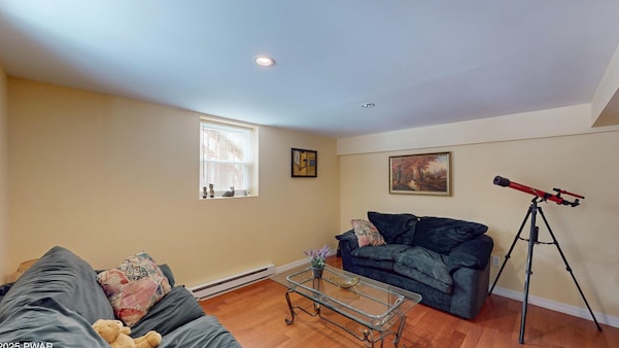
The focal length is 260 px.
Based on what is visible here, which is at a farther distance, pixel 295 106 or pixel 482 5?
pixel 295 106

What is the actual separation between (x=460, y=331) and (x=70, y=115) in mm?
3823

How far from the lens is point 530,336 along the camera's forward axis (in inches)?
83.0

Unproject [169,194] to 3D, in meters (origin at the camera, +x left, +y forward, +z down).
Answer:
(1.47, 2.77, 0.22)

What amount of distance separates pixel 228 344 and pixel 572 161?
343 cm

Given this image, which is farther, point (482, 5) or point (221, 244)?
point (221, 244)

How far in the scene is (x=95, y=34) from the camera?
1380 millimetres

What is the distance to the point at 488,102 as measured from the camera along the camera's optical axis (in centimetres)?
241

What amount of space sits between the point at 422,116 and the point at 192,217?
114 inches

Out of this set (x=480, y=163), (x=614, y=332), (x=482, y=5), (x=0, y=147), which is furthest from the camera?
(x=480, y=163)

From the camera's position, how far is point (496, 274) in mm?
2916

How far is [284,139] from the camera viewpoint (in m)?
3.84

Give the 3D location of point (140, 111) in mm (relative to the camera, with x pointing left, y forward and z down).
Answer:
(1637, 2568, -603)

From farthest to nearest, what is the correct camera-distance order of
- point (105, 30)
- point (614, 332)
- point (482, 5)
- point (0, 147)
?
point (614, 332) → point (0, 147) → point (105, 30) → point (482, 5)

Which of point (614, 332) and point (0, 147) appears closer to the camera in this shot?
point (0, 147)

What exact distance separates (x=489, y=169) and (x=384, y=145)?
1428 millimetres

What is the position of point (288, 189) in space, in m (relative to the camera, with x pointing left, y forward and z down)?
(0.30, 3.88, 0.24)

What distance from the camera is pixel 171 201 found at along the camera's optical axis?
2782 mm

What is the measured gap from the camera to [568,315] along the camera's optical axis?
244cm

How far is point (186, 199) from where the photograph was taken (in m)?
2.89

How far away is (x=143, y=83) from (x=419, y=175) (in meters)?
3.33

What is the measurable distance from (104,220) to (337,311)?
7.20 ft

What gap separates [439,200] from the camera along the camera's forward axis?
11.2 feet
